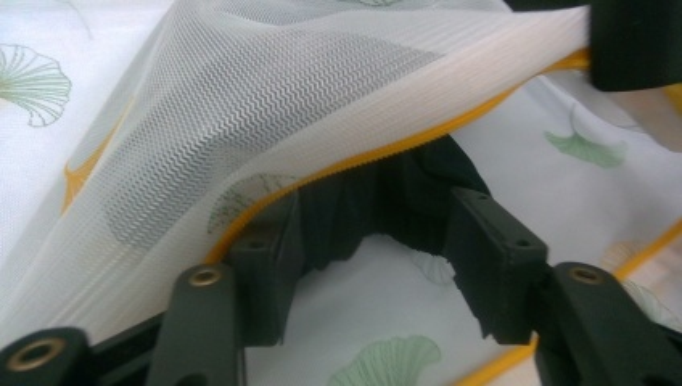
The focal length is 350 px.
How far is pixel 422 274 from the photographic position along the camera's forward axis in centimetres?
15.8

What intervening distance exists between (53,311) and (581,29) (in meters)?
0.133

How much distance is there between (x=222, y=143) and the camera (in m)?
0.068

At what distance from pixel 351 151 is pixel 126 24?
21.4 cm

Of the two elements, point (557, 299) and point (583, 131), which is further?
point (583, 131)

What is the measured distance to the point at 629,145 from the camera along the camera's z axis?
0.259 metres

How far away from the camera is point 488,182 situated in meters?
0.202

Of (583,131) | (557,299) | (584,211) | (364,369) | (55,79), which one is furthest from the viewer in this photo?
(583,131)

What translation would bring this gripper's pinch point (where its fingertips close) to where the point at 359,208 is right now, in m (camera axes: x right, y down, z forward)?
(-0.003, -0.002, 0.020)

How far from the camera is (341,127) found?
68 mm

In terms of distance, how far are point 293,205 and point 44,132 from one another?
0.461 feet

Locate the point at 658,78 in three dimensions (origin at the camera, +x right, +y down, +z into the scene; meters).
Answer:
(0.062, -0.023, 0.068)

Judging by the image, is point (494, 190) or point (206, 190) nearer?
point (206, 190)

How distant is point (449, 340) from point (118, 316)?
0.394 ft

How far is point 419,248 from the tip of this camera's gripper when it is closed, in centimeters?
4.8

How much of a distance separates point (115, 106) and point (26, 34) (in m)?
0.075

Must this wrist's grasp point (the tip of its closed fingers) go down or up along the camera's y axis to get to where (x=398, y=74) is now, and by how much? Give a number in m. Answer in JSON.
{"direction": "up", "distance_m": 0.034}

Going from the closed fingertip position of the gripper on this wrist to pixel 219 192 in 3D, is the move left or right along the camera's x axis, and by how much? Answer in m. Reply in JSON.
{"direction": "left", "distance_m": 0.035}

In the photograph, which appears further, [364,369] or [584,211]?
[584,211]

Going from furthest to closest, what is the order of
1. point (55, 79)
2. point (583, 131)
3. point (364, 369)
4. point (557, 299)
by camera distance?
point (583, 131)
point (55, 79)
point (364, 369)
point (557, 299)

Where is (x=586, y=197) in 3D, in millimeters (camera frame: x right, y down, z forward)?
(151, 2, 214)

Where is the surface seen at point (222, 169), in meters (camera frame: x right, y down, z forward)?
(-0.024, -0.005, 0.070)

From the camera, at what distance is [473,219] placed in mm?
84

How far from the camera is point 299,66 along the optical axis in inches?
3.23

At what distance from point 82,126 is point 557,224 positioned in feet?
0.820

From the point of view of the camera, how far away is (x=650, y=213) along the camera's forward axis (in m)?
0.218

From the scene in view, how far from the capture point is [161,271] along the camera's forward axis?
0.251 ft
